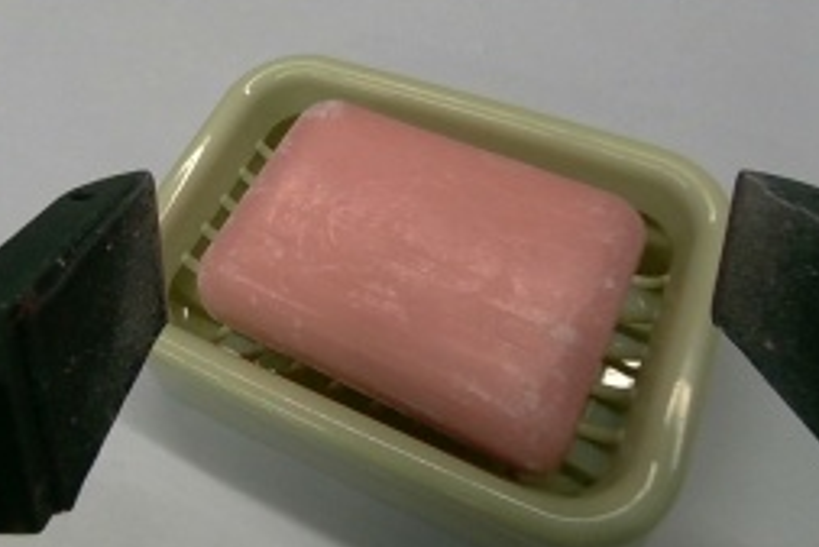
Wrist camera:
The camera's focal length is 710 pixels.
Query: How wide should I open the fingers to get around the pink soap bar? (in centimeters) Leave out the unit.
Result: 5.2
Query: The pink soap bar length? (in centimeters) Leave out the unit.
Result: 7.4
